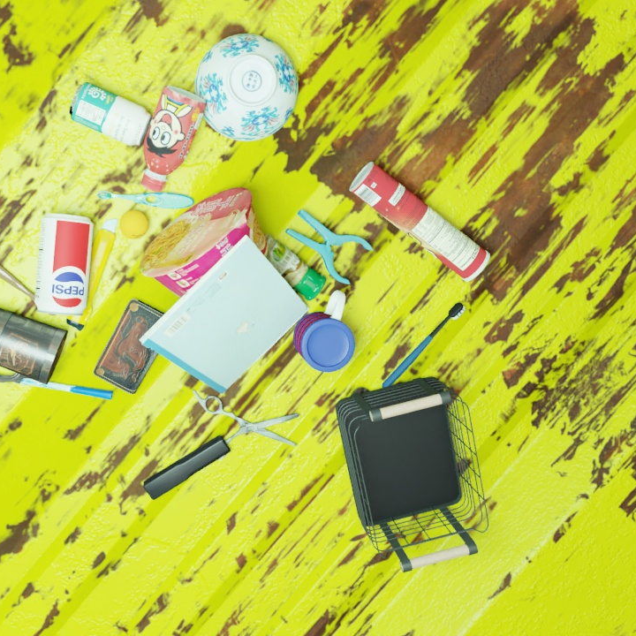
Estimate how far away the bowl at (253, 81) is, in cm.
108.5
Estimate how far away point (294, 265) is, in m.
1.121
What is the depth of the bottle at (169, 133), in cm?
109.3
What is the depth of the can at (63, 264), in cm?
109.7
